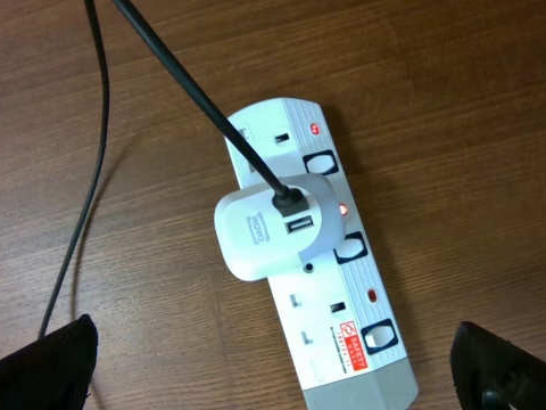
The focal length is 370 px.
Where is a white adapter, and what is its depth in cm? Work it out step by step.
Location: (271, 243)
Edge pixels: (220, 243), (339, 212)
Size in pixels = √((339 - 220)² + (243 - 212)²) = 123 px
Real size ≈ 6.5 cm
Distance from the camera = focal length × real size / size in pixels = 370 × 6.5 / 123 = 19.6 cm
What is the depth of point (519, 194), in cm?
23.6
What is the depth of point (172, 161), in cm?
26.9
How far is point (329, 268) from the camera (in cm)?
22.2
